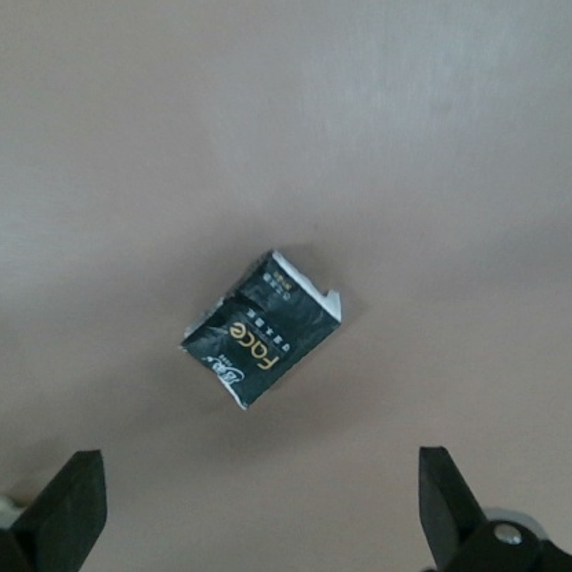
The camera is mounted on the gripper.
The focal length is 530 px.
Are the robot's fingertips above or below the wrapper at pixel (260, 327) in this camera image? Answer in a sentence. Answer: In the camera image, the robot's fingertips are below the wrapper at pixel (260, 327).
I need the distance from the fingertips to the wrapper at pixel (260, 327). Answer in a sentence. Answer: The distance separating the wrapper at pixel (260, 327) from the fingertips is 12.1 centimetres.
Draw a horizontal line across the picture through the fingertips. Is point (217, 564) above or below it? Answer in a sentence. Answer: Point (217, 564) appears below the fingertips in the picture.
